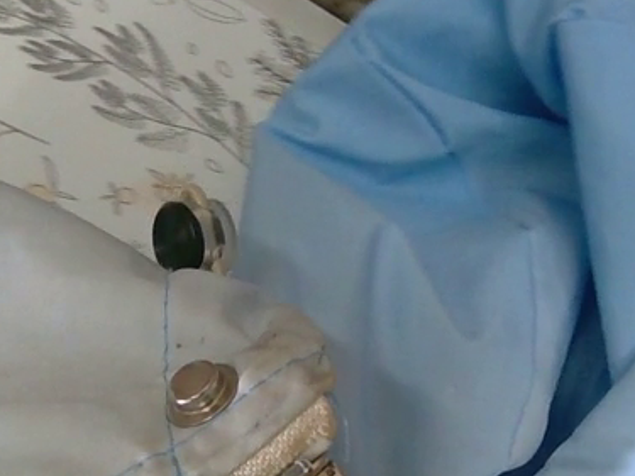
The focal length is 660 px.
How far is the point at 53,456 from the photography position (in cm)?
8.7

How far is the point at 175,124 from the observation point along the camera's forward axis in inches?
9.08

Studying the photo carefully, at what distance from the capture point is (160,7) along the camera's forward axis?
244 mm

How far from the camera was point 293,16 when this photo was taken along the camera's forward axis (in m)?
0.258

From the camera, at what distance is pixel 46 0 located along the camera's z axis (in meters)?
0.237

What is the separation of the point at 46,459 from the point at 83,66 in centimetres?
17.5

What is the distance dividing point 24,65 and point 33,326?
155mm

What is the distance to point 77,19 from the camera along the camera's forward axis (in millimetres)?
236

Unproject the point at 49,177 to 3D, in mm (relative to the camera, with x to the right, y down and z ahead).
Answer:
(-87, -20, 218)

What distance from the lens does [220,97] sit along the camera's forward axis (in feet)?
0.776

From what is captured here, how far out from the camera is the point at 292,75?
244 millimetres

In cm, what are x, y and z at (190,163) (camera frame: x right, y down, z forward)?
(-4.3, -2.5, 22.7)

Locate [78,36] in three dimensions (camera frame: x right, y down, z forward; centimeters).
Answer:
(-8.3, -6.9, 23.5)

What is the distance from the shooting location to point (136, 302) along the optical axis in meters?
0.104

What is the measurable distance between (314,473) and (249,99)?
173mm
